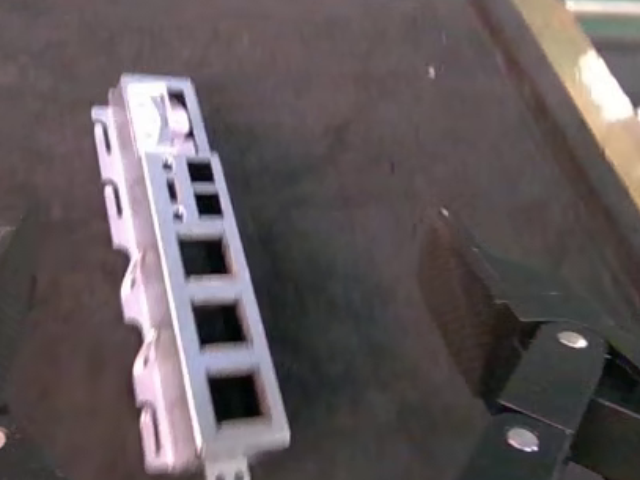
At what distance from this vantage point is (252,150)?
0.26 meters

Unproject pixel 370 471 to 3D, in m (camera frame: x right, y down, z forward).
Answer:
(0.015, 0.074, 0.231)

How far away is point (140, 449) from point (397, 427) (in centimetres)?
9.1

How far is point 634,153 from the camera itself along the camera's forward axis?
1.218 feet

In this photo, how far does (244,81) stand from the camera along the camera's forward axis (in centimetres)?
27.5

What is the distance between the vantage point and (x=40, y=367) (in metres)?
0.19

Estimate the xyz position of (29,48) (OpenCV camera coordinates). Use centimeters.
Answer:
(-10.4, -6.9, 22.9)

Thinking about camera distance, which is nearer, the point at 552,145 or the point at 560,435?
the point at 560,435

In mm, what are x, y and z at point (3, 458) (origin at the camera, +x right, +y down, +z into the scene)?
(-40, 28, 81)

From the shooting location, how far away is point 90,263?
0.21 metres

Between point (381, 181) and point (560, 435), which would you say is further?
point (381, 181)

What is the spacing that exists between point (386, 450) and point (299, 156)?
112 millimetres

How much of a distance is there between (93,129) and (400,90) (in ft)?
0.49

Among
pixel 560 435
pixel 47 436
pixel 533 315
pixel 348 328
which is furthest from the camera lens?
pixel 348 328

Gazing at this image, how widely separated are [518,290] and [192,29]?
0.19m

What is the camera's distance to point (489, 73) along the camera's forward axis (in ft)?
1.17

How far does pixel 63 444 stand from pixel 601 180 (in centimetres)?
27.4

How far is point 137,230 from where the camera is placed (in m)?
0.20

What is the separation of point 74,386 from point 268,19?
18.2 centimetres

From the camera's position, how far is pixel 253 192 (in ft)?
0.83

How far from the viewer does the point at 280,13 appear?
0.30 metres

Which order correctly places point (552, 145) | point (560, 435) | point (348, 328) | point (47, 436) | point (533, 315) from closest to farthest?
point (560, 435) → point (533, 315) → point (47, 436) → point (348, 328) → point (552, 145)

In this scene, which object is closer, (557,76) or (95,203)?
(95,203)
